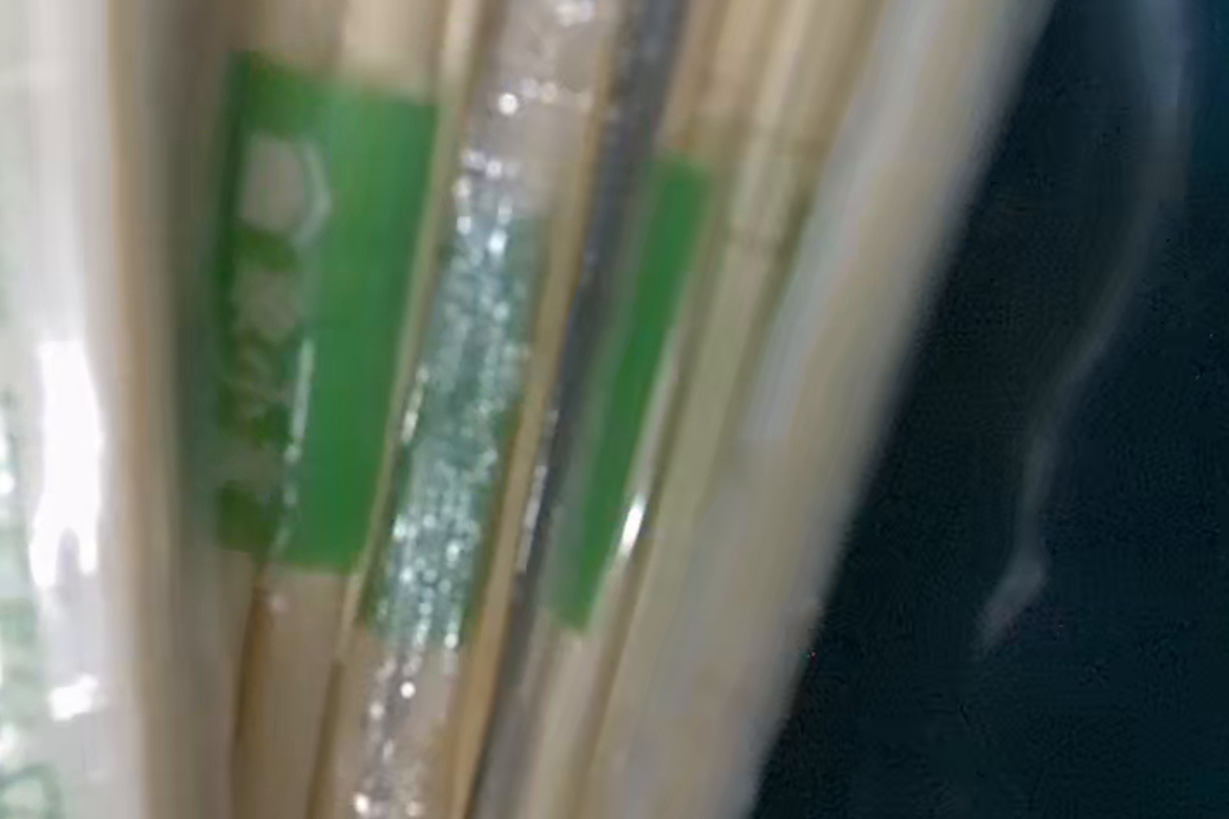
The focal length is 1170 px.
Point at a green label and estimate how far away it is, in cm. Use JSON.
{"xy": [324, 144], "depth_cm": 6.2}
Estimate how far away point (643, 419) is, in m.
0.067
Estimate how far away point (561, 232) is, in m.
0.064
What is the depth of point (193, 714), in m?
0.071
